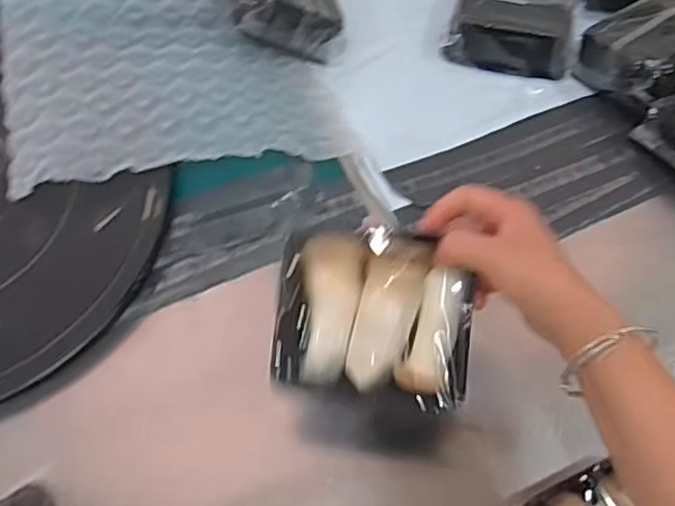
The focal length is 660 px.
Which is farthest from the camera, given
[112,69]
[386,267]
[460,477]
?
[112,69]

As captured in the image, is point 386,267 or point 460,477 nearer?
point 386,267

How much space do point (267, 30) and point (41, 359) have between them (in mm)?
366

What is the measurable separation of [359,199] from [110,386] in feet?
0.882

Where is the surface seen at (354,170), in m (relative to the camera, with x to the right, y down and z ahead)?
(0.018, -0.082, 0.645)

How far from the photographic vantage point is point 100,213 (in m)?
0.598

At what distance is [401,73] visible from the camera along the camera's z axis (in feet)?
2.342

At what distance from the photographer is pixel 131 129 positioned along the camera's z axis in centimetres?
61.5

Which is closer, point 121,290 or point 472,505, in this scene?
point 472,505

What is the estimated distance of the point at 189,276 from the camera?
60.1 cm

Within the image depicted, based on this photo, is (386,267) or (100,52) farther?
(100,52)

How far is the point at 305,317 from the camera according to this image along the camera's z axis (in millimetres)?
494

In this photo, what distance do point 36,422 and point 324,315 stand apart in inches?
10.05

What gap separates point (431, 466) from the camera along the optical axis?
21.32 inches

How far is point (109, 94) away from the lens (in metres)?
0.632

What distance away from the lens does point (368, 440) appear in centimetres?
53.7

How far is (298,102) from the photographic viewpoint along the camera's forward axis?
2.199 ft

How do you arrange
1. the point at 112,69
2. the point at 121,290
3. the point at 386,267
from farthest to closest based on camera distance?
the point at 112,69 > the point at 121,290 > the point at 386,267

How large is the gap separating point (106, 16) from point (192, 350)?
0.351 metres

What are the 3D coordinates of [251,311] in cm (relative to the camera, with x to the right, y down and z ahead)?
(-7.4, 5.0, 59.3)

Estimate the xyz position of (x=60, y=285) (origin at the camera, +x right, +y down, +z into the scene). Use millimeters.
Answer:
(-231, 25, 579)

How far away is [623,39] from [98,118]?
514 mm

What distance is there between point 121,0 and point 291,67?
186mm
